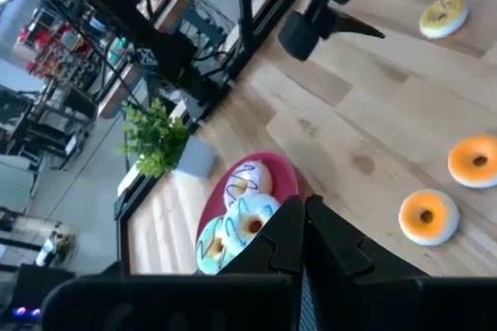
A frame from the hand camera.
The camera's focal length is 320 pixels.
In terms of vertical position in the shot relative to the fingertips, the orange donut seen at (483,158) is further up.
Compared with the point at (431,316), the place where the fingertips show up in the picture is higher.
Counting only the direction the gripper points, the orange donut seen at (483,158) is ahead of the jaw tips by 16 cm.
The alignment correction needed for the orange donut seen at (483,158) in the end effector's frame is 17 cm to the right and 4 cm down.
